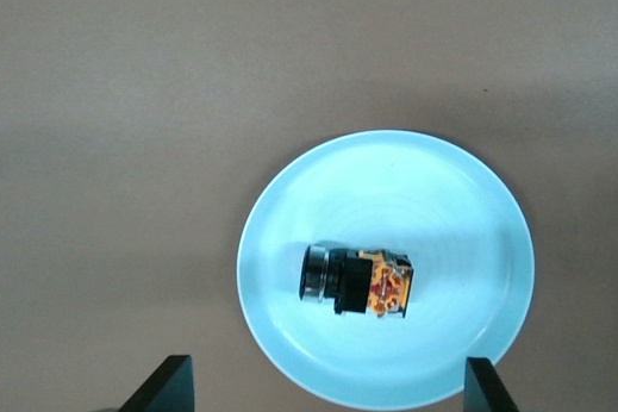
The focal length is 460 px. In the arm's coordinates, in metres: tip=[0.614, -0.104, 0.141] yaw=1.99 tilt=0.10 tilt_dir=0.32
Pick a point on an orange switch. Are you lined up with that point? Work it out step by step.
Orange switch: at (361, 282)
Where the gripper would land: (341, 276)
Offset right in the image ≈ 0.011 m
Offset up in the image ≈ -0.004 m
Image right, in the arm's axes = (cos(yaw), sin(yaw)) = (cos(1.99), sin(1.99)) = (-0.407, 0.913)
Image up, in the arm's axes = (-sin(yaw), cos(yaw)) = (-0.913, -0.407)
Move = offset right * image right + offset up * image up = 0.011 * (-0.407, 0.913) + (-0.004) * (-0.913, -0.407) = (-0.001, 0.012) m
Target = tip + move = (0.614, -0.104) + (-0.001, 0.012) = (0.613, -0.092) m
Length of the move = sqrt((-0.001)^2 + 0.012^2) = 0.012 m
Lined up (within 0.02 m)? 0.012 < 0.02, so yes
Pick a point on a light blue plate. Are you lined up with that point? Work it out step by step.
Light blue plate: at (474, 225)
Where the gripper would land: (341, 276)
Offset right in the image ≈ 0.084 m
Offset up in the image ≈ 0.023 m
Image right, in the arm's axes = (cos(yaw), sin(yaw)) = (cos(1.99), sin(1.99)) = (-0.407, 0.913)
Image up, in the arm's axes = (-sin(yaw), cos(yaw)) = (-0.913, -0.407)
Move = offset right * image right + offset up * image up = 0.084 * (-0.407, 0.913) + 0.023 * (-0.913, -0.407) = (-0.055, 0.067) m
Target = tip + move = (0.614, -0.104) + (-0.055, 0.067) = (0.559, -0.037) m
Length of the move = sqrt((-0.055)^2 + 0.067^2) = 0.087 m
Lined up (within 0.02 m)? 0.087 >= 0.02, so no
